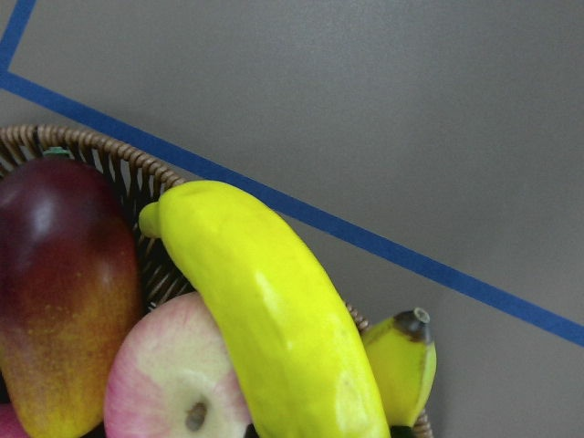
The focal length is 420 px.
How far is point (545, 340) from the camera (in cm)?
22.4
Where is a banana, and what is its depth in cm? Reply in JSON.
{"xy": [290, 335], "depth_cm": 12.6}
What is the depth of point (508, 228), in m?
0.223
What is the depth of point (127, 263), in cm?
18.3
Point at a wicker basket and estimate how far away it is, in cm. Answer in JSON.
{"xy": [140, 178], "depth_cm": 20.0}
